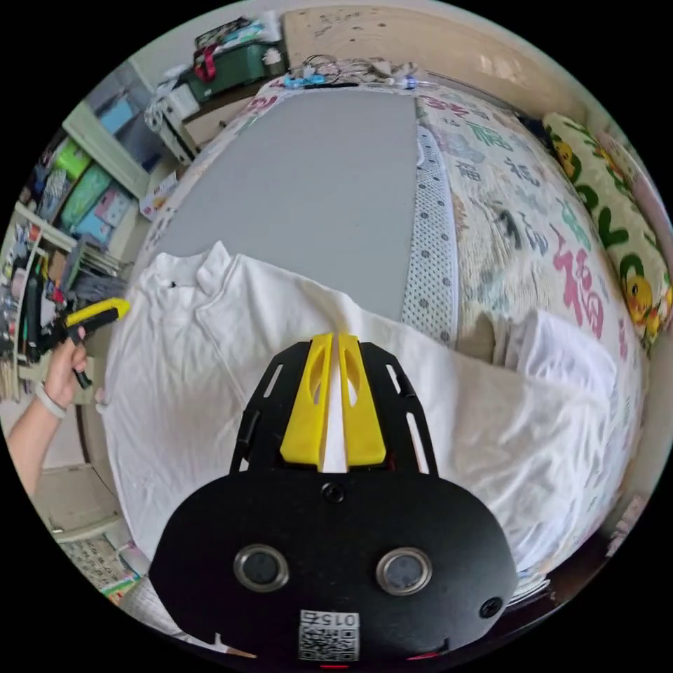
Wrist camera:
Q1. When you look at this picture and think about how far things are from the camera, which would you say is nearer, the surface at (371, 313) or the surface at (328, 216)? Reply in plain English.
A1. Between the surface at (371, 313) and the surface at (328, 216), the one more in the foreground is the surface at (371, 313).

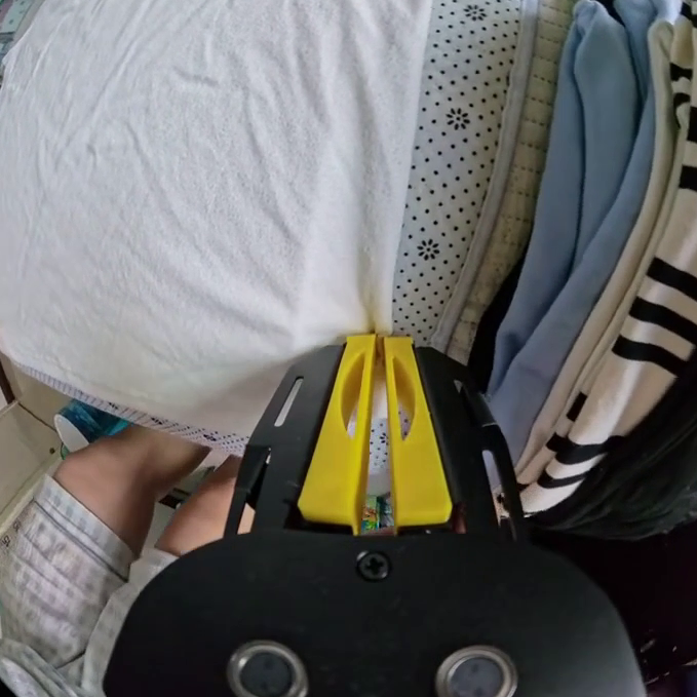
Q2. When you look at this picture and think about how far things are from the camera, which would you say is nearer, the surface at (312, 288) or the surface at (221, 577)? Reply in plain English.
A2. Between the surface at (312, 288) and the surface at (221, 577), the one more in the foreground is the surface at (221, 577).

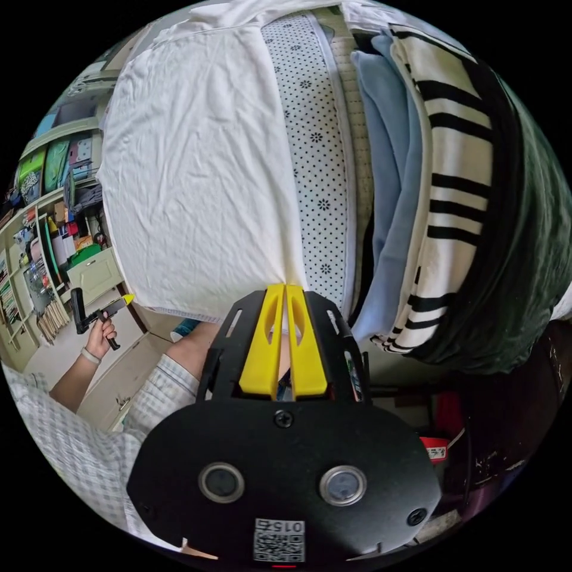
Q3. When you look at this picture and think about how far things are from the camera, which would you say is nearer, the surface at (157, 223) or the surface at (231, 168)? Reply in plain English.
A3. Between the surface at (157, 223) and the surface at (231, 168), the one more in the foreground is the surface at (231, 168).

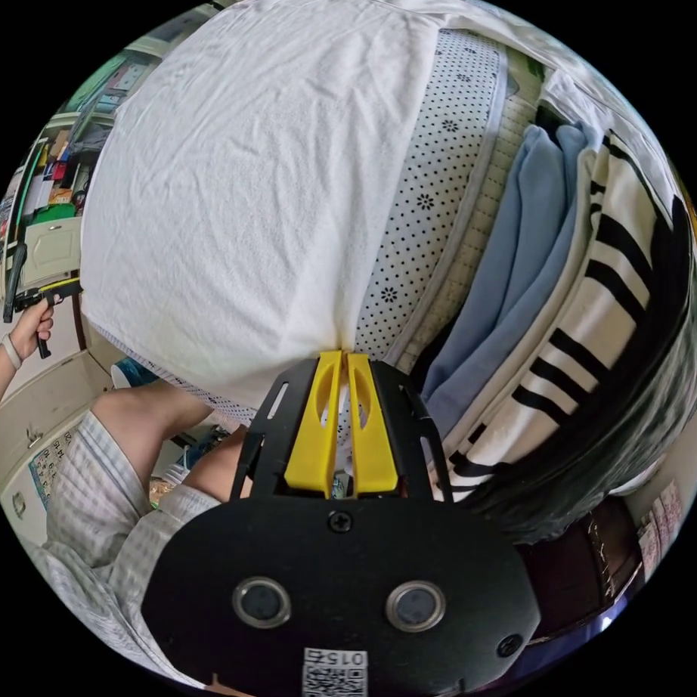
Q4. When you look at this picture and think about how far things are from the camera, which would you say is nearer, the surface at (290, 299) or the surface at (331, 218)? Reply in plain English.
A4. Between the surface at (290, 299) and the surface at (331, 218), the one more in the foreground is the surface at (331, 218).

